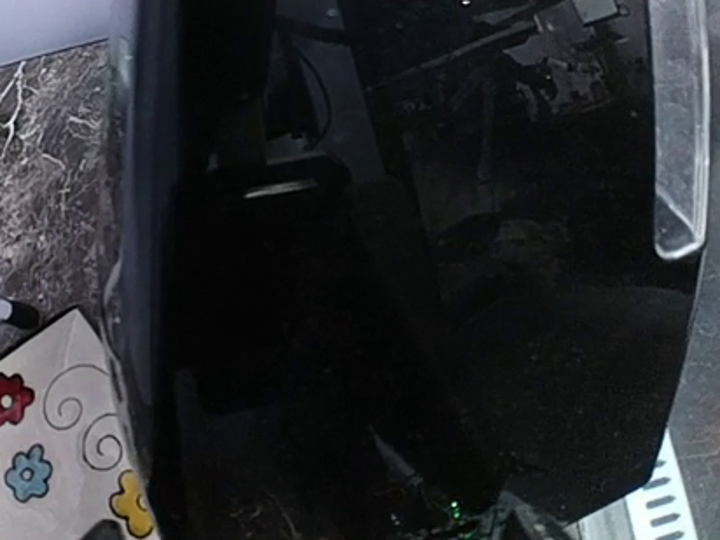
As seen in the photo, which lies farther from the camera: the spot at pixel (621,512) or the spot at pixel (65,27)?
the spot at pixel (65,27)
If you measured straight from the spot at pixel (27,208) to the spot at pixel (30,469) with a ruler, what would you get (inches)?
9.7 inches
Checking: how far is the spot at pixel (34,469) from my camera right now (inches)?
12.7 inches
